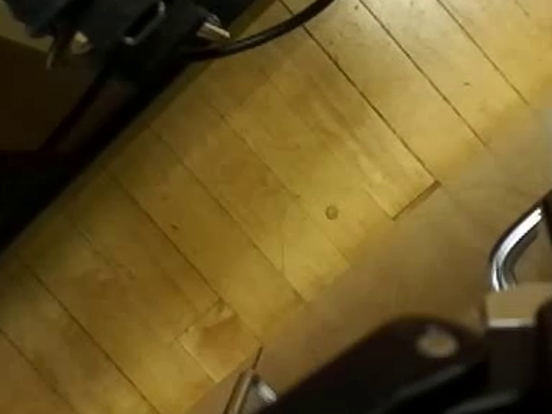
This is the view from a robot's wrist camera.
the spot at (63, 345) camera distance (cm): 104.7
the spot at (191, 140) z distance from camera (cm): 103.1
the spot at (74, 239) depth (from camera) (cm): 104.2
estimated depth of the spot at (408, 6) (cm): 101.1
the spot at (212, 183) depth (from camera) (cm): 103.1
